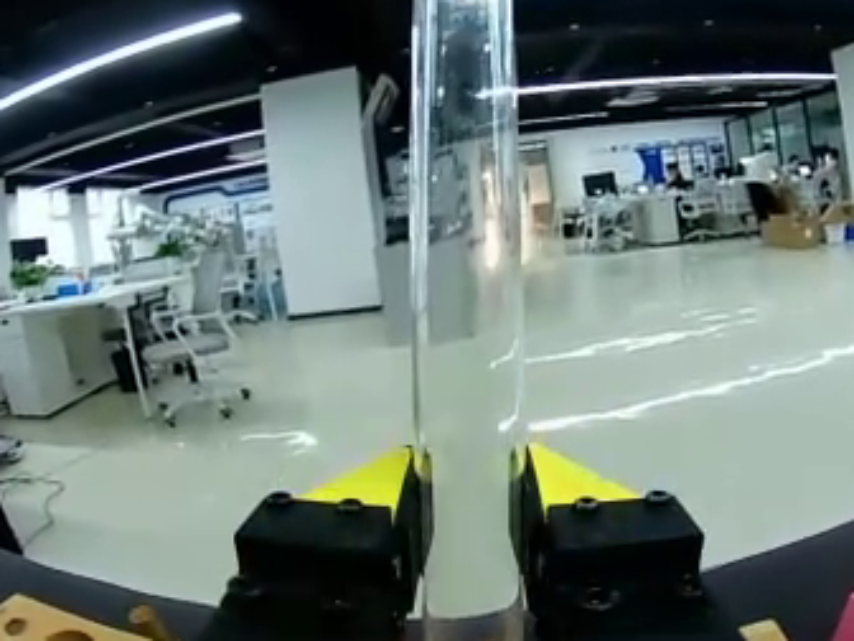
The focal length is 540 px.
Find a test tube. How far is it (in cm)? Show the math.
Position in the image: (463, 108)
Opposite edges: (412, 350), (521, 348)
Apparent size = √((521 - 412)² + (350 - 348)²) = 109 px
True size ≈ 2.1 cm
Distance = focal length · true size / apparent size = 540 · 2.1 / 109 = 10.4 cm
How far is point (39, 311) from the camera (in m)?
2.46
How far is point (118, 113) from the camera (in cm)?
466.4
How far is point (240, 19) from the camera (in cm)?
337.6
